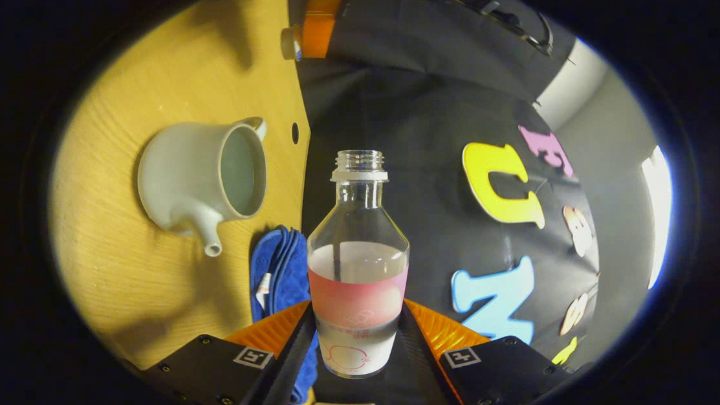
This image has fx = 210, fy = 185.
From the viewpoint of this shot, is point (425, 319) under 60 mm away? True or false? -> false
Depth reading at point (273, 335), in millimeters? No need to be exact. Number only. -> 81
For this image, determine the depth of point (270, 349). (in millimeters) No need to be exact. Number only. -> 68
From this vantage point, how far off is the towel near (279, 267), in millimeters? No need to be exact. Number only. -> 225
